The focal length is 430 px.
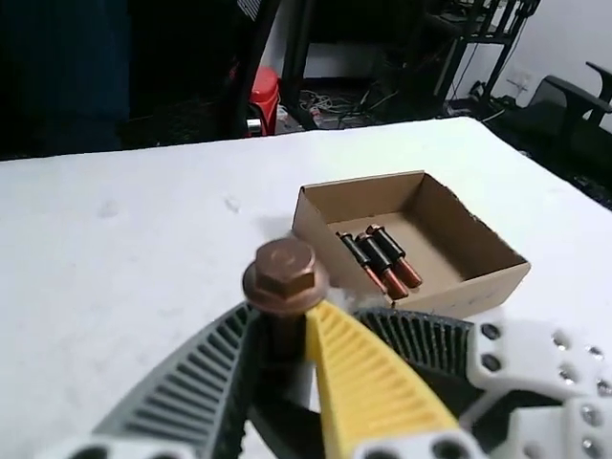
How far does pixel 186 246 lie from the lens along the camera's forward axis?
0.355 metres

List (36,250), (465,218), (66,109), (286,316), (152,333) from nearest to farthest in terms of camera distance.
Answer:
1. (286,316)
2. (152,333)
3. (36,250)
4. (465,218)
5. (66,109)

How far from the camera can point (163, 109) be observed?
70.5 centimetres

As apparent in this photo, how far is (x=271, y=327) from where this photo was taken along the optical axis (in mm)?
115

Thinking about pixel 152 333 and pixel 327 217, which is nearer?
pixel 152 333

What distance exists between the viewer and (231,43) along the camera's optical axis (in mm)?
687

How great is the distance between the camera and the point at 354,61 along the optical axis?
7.707 ft

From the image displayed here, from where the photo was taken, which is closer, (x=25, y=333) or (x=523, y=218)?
(x=25, y=333)

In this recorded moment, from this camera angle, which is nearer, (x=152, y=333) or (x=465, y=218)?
(x=152, y=333)

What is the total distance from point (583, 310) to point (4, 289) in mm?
472

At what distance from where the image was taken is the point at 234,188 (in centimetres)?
42.3

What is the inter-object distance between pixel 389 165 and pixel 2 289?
0.401 meters

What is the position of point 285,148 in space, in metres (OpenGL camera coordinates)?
(-0.025, 0.093, -0.501)

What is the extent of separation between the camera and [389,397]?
0.083 metres

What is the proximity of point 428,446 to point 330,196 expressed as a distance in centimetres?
33.8

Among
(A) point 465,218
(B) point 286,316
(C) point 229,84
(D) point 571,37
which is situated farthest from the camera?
(D) point 571,37

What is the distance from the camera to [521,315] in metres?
0.377

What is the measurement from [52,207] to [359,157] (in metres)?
0.328

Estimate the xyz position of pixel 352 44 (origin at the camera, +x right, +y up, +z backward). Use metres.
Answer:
(0.242, 0.976, -2.290)

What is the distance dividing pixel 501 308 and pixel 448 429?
337mm

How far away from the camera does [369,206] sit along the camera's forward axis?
1.411ft

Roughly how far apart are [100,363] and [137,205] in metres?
0.155

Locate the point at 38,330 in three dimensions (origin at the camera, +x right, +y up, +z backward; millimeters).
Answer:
(-171, -65, -276)
